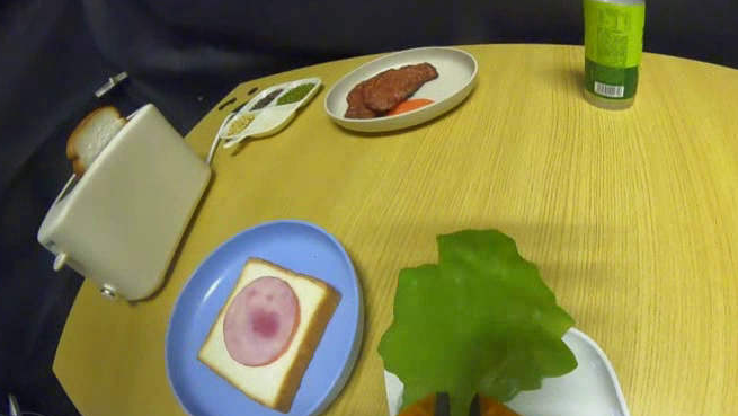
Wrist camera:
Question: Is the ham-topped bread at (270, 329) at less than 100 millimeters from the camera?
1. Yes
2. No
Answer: 2

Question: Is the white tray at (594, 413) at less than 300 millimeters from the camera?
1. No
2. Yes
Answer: 2

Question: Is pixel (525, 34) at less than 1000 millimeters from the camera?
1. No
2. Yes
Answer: 2

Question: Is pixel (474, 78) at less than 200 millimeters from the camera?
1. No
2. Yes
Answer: 1

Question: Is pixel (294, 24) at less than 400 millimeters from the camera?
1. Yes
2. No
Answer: 2

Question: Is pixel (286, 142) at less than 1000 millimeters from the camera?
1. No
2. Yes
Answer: 2

